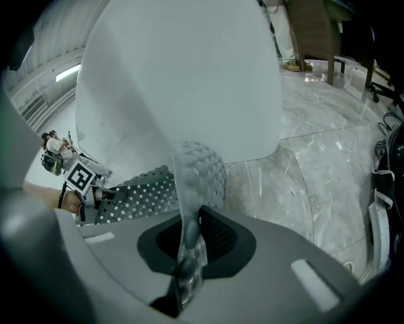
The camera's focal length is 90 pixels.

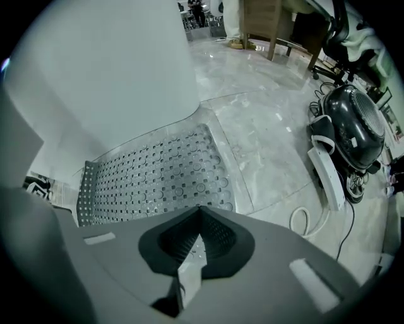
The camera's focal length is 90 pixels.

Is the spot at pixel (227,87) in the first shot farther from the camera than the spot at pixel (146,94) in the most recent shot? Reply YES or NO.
NO

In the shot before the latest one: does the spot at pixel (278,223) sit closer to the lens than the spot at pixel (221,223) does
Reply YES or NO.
NO

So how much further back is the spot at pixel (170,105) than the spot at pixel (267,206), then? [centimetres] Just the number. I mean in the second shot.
7.0

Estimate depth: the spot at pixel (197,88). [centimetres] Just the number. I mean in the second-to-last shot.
17.3

